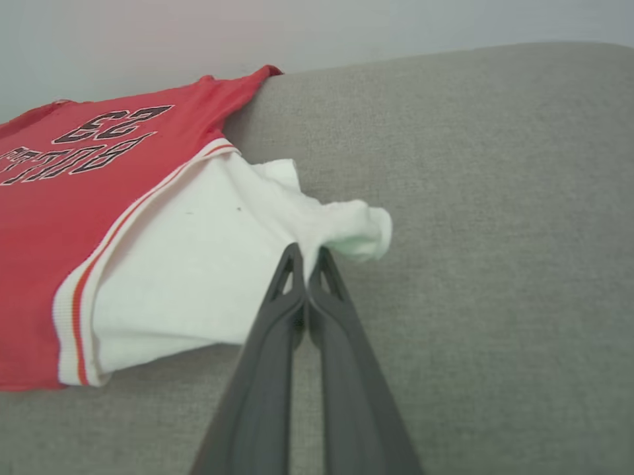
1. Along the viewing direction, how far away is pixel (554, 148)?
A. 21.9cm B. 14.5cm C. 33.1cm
A
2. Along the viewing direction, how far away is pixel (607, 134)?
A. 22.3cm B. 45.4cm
A
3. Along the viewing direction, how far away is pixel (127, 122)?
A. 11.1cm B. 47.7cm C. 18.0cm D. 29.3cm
D
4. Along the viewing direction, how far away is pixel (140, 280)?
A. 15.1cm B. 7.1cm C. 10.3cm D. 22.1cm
A
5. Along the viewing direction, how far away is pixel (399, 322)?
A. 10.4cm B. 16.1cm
B
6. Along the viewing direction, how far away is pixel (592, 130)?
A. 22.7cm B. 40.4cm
A
